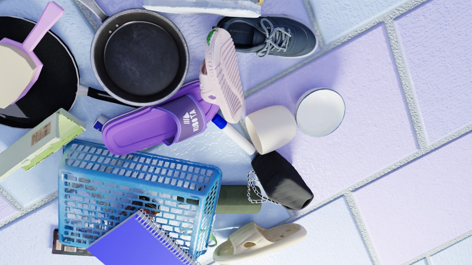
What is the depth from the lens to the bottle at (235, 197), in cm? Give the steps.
Edge pixels: (216, 203), (261, 204)
Physical size across the line of sight: about 11.2 cm
Apparent size = sqrt((261 - 216)^2 + (204 - 203)^2) = 45 px
Focal length: about 340 px
Depth = focal length * physical size / apparent size = 340 * 11.2 / 45 = 84.6 cm
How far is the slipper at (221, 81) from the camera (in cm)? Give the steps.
Edge pixels: (213, 28), (231, 123)
Physical size across the line of sight: about 19.7 cm
Apparent size = sqrt((231 - 213)^2 + (123 - 28)^2) = 97 px
Depth = focal length * physical size / apparent size = 340 * 19.7 / 97 = 69.1 cm
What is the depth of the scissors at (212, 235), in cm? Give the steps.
Edge pixels: (207, 246), (239, 227)
Physical size across the line of sight: about 9.7 cm
Apparent size = sqrt((239 - 207)^2 + (246 - 227)^2) = 37 px
Depth = focal length * physical size / apparent size = 340 * 9.7 / 37 = 89.1 cm
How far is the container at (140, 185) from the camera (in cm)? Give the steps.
Edge pixels: (58, 189), (213, 219)
Physical size across the line of sight: about 35.7 cm
Apparent size = sqrt((213 - 58)^2 + (219 - 189)^2) = 158 px
Depth = focal length * physical size / apparent size = 340 * 35.7 / 158 = 76.8 cm
